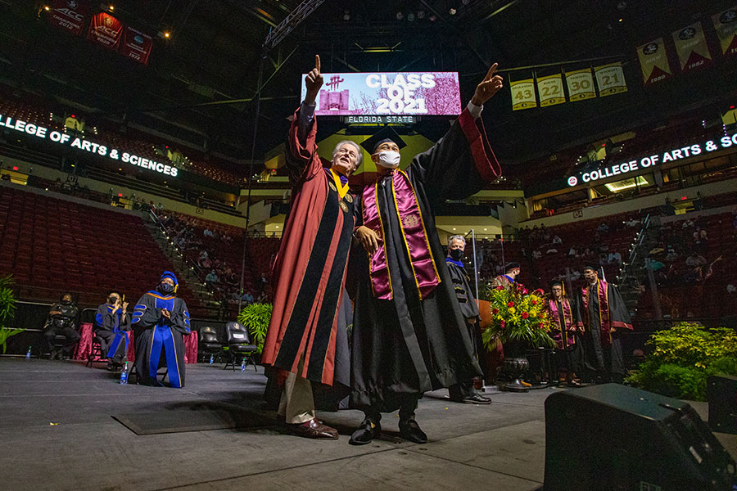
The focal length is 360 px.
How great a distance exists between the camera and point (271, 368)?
2062mm

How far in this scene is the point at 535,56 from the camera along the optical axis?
1672 cm

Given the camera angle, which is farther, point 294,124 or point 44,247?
point 44,247

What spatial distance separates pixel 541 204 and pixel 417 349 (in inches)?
1036

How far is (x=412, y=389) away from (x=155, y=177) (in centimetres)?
2380

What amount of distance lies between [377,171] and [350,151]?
0.25 meters

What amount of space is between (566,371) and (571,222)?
17.7m

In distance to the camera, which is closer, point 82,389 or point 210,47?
point 82,389

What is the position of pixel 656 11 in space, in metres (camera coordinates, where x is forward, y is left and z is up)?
(14.42, -11.42, 9.27)

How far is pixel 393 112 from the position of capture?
41.8 ft

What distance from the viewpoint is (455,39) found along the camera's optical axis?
48.9ft

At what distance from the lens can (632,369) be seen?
21.4 feet

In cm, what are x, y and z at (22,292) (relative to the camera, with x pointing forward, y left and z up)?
(828, 788, -107)

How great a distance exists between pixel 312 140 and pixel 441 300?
125cm

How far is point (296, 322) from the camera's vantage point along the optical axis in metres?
2.00

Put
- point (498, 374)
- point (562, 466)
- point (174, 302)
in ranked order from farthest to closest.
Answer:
1. point (498, 374)
2. point (174, 302)
3. point (562, 466)

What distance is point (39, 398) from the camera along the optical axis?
2805 mm

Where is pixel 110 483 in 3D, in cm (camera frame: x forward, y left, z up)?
(112, 79, -73)

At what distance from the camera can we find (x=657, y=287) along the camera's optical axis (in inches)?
422

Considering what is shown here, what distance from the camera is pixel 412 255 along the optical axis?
2.09m

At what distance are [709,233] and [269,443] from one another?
57.3 feet

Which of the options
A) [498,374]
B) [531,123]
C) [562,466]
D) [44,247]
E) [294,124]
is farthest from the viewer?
[531,123]

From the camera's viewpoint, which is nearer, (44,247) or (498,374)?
(498,374)
